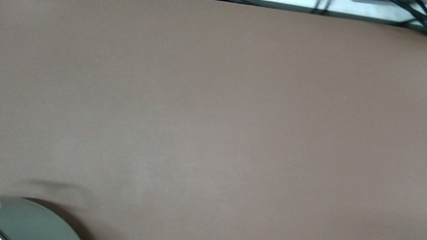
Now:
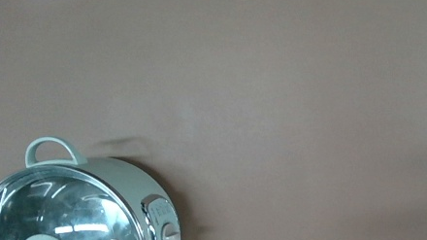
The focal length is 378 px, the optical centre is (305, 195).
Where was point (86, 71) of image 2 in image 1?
[42, 100]
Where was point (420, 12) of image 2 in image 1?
[410, 140]
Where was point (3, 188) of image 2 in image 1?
out of view
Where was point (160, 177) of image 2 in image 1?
[89, 236]
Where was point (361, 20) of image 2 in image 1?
[350, 132]
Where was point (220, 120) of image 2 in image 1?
[175, 193]
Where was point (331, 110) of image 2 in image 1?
[297, 213]
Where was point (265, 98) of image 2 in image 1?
[230, 183]
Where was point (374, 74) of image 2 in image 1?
[350, 188]
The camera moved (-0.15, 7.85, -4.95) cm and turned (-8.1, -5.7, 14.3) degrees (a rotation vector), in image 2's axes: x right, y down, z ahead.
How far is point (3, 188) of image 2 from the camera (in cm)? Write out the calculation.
Same point in image 1: out of view, so can't triangulate
Estimated depth ≈ 48.2 cm
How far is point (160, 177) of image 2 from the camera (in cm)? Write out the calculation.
Same point in image 1: (89, 236)
Lens distortion: small
With the camera's turn undone = (89, 236) rotated by (8.1, 5.7, -14.3) degrees = (148, 227)
Shift in y = 227 - 177 = 50 px
Pixels from centre = 227 - 195 = 32 px
Depth = (focal length * move down - pixels from centre * move ahead) / shift = (378 * 7.85 - 32 * (-4.95)) / 50 = (2967.3 - (-158.4)) / 50 = 3125.7 / 50 = 62.5 cm
